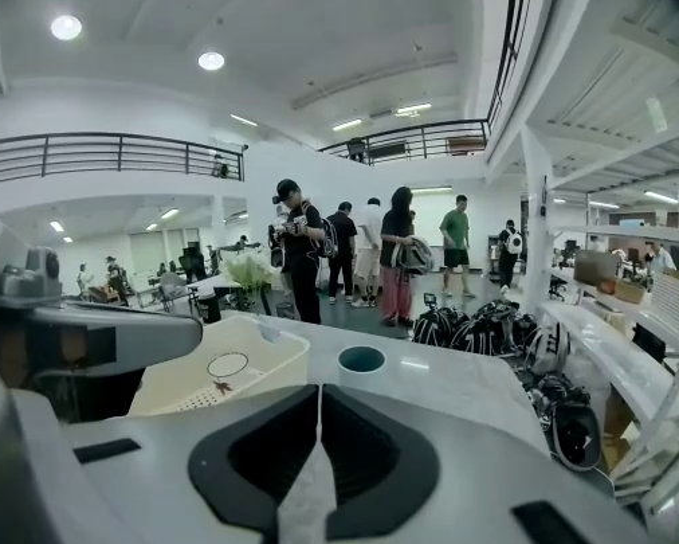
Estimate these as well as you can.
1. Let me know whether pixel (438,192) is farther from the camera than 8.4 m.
no
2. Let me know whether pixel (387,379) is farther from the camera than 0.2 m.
yes
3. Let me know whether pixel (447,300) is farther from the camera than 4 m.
no
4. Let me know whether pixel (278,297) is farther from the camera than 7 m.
no
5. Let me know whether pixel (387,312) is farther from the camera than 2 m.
yes
